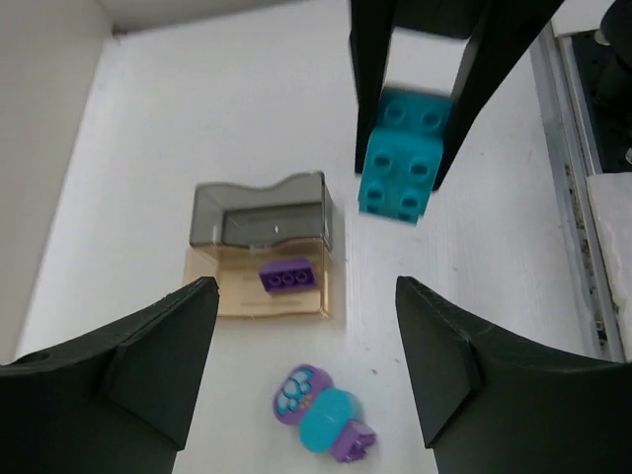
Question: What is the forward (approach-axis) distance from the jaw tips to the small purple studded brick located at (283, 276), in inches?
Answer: Approx. 6.6 inches.

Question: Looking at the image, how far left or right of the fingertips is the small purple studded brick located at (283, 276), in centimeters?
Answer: 3.3 centimeters left.

